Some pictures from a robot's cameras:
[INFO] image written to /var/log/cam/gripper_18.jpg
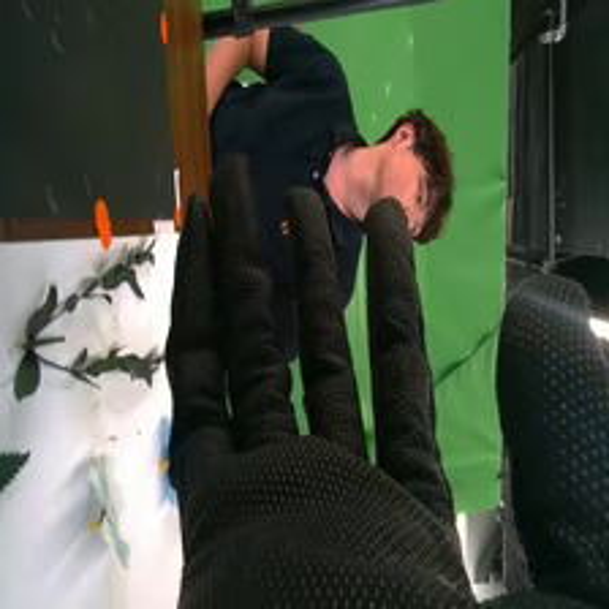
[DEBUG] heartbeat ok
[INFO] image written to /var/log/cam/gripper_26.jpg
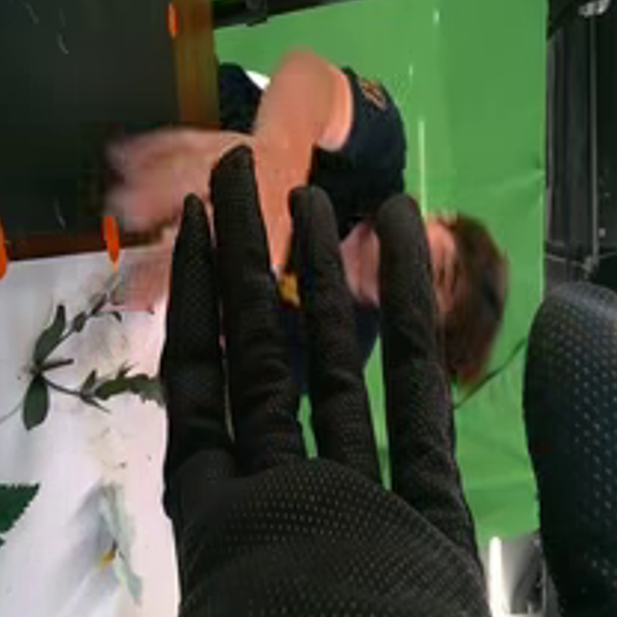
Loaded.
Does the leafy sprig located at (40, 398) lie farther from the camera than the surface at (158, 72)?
nope
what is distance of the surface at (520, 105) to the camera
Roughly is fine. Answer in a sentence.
Looking through the camera, the surface at (520, 105) is about 130 centimeters away.
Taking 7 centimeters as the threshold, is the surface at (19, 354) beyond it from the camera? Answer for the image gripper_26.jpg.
yep
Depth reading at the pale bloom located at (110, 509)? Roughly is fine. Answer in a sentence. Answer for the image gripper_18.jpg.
The pale bloom located at (110, 509) has a depth from the camera of 21 centimeters.
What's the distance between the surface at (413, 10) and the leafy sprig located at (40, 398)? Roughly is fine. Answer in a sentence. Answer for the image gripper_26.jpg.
The direct distance between the surface at (413, 10) and the leafy sprig located at (40, 398) works out to 143 centimeters.
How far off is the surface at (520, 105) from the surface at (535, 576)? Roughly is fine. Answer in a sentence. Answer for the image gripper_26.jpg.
The surface at (535, 576) and the surface at (520, 105) sit about 195 centimeters from each other.
